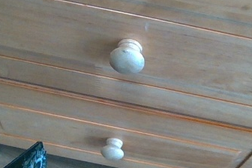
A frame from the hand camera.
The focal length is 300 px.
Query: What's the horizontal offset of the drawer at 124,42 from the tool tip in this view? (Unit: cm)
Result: Left: 1.9 cm
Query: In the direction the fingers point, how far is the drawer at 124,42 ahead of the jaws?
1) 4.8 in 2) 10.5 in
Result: 1
